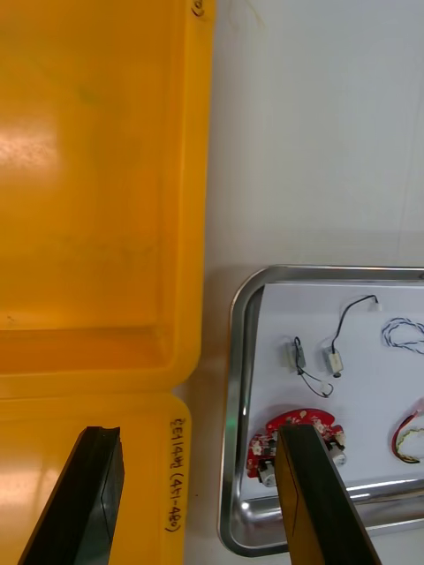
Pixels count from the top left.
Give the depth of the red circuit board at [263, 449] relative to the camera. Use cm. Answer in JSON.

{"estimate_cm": 30.3}

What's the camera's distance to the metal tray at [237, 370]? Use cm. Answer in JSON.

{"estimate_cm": 26.6}

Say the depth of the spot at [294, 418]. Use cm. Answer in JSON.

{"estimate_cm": 29.9}

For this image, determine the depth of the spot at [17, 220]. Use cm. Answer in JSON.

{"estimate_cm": 24.2}

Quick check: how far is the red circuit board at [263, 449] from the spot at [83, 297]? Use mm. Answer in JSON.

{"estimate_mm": 202}

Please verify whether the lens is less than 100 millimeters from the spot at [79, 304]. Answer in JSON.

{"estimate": false}

